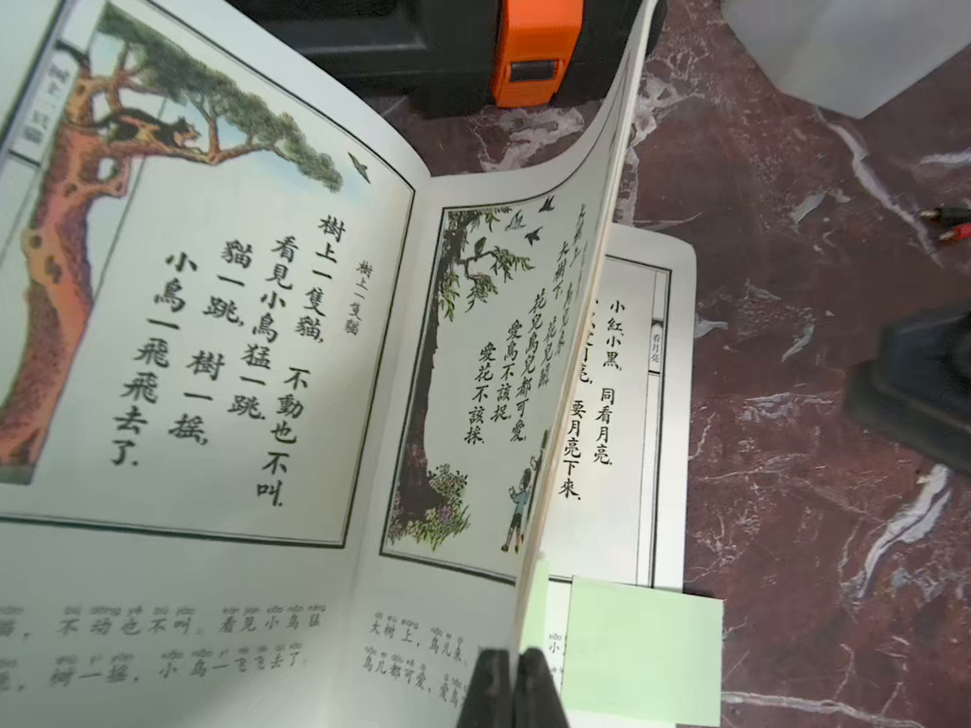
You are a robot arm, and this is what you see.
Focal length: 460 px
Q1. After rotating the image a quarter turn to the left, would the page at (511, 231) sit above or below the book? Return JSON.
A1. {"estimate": "above"}

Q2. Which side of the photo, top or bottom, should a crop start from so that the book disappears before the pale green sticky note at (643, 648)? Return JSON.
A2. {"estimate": "top"}

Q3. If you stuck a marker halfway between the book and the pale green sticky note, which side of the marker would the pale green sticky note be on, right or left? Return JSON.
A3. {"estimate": "right"}

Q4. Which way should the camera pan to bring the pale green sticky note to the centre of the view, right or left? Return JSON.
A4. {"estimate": "right"}

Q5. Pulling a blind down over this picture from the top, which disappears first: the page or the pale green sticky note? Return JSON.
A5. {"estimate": "the page"}

